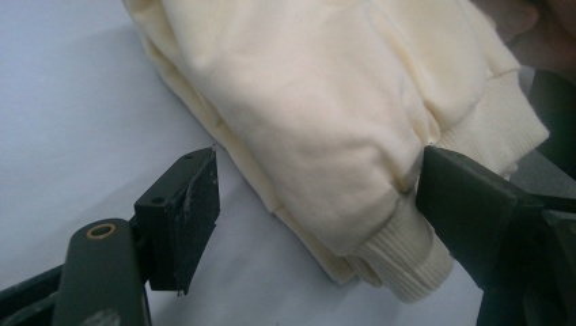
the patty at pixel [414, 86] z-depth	patty not visible
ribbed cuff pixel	[400, 262]
